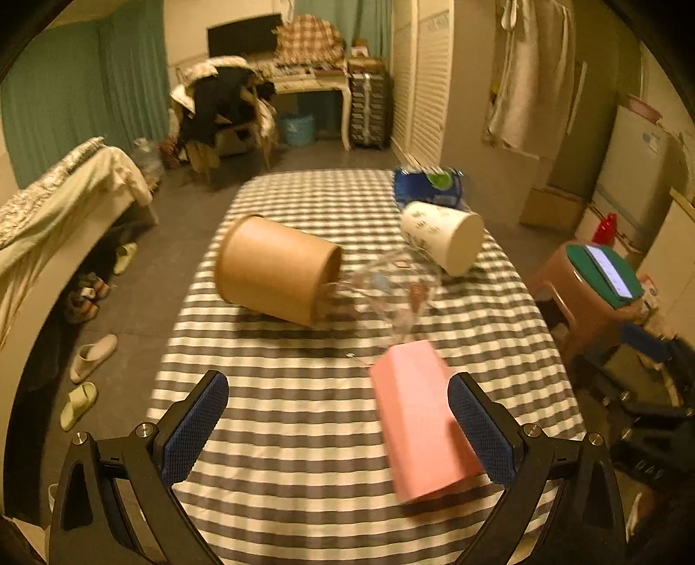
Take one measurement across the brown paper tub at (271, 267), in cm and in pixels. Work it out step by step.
Physical size: about 7.3 cm
Edge pixels: (261, 311), (291, 228)
Size in the image = sqrt((291 - 261)^2 + (311 - 228)^2) = 88 px
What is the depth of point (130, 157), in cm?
177.9
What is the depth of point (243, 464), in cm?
15.3
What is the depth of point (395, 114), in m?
1.824
